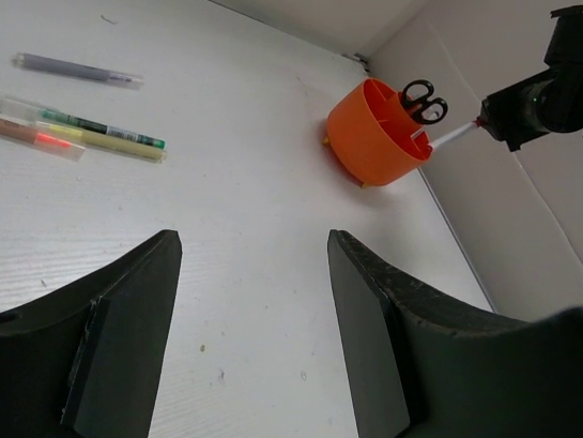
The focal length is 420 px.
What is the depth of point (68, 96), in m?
0.38
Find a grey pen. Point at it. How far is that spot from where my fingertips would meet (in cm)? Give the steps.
Where the fingertips would meet: pixel (252, 238), depth ≈ 14.9 cm
Grey pen: pixel (25, 60), depth ≈ 36.5 cm
Forward = object depth − fingertip depth = 36.5 − 14.9 = 21.6 cm
Right of the fingertips ≈ -20.9 cm
Down from the fingertips ≈ -13.2 cm
Straight-line distance = √(forward² + right² + down²) = √(21.6² + (-20.9)² + (-13.2)²) = 32.8 cm
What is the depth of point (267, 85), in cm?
61.8
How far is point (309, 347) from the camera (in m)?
0.41
